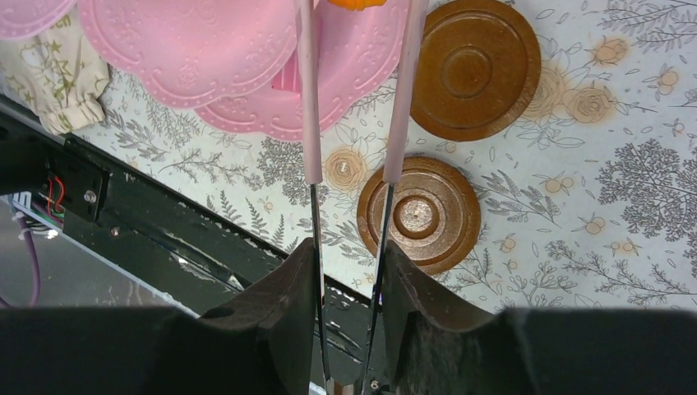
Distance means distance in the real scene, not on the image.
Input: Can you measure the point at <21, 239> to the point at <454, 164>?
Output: about 56.7 cm
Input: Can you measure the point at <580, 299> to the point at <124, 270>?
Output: about 49.8 cm
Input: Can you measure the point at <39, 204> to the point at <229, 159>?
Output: about 30.2 cm
